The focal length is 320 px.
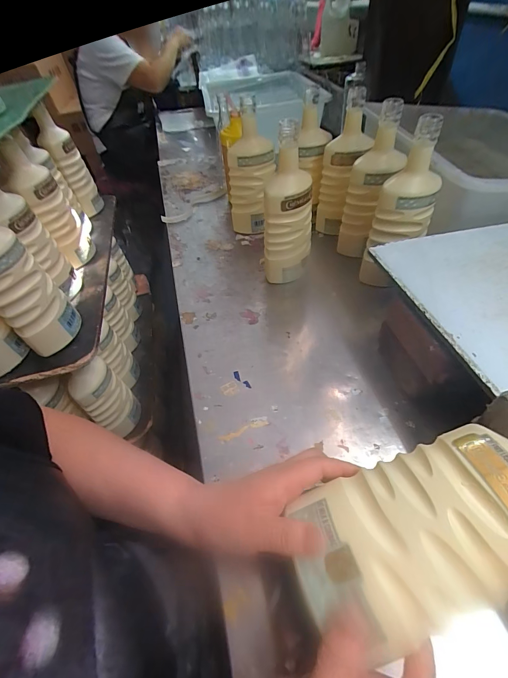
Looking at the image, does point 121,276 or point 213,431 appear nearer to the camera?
point 213,431

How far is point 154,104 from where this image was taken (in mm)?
1093

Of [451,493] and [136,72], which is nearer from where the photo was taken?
[451,493]

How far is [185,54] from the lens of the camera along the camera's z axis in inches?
33.81

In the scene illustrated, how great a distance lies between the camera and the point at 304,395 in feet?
1.47

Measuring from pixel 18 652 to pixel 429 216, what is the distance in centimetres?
64.1

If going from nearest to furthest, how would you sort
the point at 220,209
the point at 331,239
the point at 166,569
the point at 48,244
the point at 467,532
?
1. the point at 467,532
2. the point at 166,569
3. the point at 48,244
4. the point at 331,239
5. the point at 220,209

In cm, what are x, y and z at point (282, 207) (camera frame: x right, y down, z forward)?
(4.4, -20.6, 50.3)

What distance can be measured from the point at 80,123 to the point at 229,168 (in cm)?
99.5

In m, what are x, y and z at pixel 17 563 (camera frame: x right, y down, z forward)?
(-0.144, 0.137, 0.196)

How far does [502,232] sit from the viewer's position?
0.48 metres

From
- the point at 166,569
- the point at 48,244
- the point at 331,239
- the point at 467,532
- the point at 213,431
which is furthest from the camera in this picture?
the point at 331,239

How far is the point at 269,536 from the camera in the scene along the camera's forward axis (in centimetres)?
23.2

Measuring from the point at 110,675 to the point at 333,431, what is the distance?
30.0 centimetres

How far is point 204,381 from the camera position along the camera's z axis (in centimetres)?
47.3

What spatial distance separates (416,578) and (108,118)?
55.23 inches

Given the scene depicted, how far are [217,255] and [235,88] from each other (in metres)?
0.49

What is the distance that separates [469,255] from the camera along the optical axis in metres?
0.46

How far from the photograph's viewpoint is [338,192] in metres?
0.63

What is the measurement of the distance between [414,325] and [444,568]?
0.880ft

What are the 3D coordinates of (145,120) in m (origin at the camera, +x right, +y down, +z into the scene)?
(-0.369, -0.743, 1.089)

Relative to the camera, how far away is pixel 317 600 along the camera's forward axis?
210 mm
